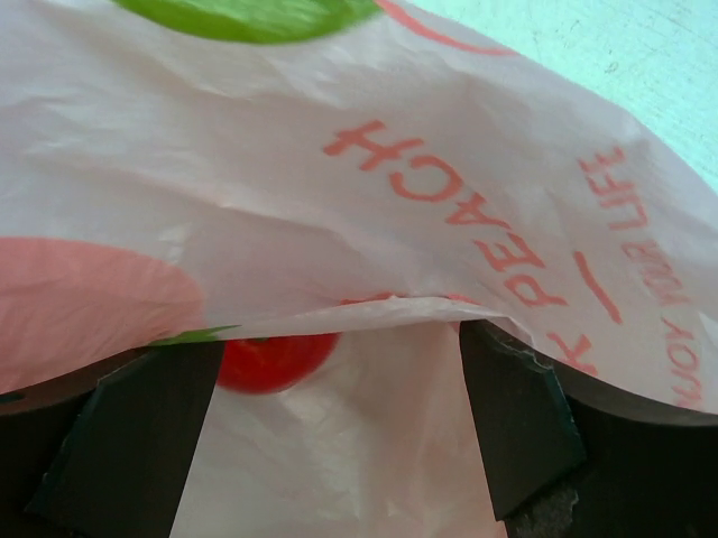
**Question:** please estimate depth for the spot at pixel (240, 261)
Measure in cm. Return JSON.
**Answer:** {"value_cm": 17.7}

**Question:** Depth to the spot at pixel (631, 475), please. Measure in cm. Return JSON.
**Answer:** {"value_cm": 6.4}

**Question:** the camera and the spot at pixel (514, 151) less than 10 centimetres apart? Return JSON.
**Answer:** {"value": false}

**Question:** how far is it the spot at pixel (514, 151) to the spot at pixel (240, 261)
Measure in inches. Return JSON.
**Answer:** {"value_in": 5.4}

